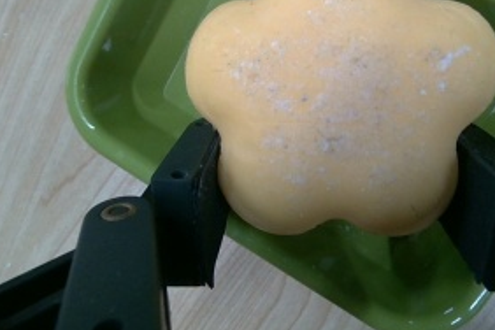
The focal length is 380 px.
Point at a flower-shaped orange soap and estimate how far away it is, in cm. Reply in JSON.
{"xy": [344, 67], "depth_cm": 6.0}
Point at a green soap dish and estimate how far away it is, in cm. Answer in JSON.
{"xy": [399, 281], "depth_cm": 10.6}
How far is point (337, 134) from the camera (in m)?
0.062
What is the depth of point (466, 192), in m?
0.074
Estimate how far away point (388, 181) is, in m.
0.063
